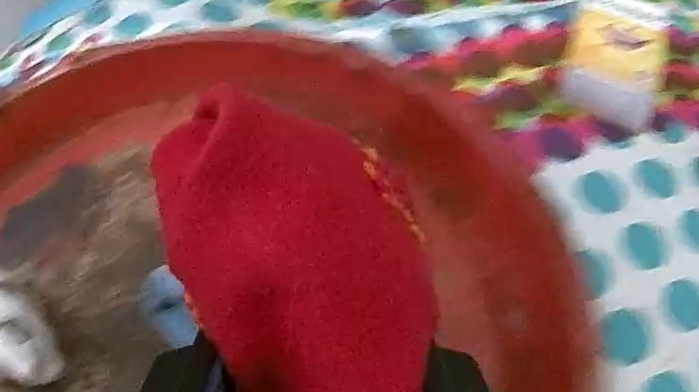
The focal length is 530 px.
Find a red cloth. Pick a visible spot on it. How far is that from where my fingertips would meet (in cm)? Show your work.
Where the fingertips would meet: at (311, 301), depth ≈ 13.1 cm
Red cloth: at (295, 251), depth ≈ 9.1 cm
Forward = object depth − fingertip depth = 9.1 − 13.1 = -4.0 cm
Right of the fingertips ≈ -0.3 cm
Down from the fingertips ≈ -1.9 cm
Distance = √(forward² + right² + down²) = √((-4.0)² + (-0.3)² + (-1.9)²) = 4.4 cm
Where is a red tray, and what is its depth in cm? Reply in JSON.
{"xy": [43, 184], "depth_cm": 26.4}
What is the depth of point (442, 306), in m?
0.197
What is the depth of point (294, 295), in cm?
8.9
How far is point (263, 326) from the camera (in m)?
0.091
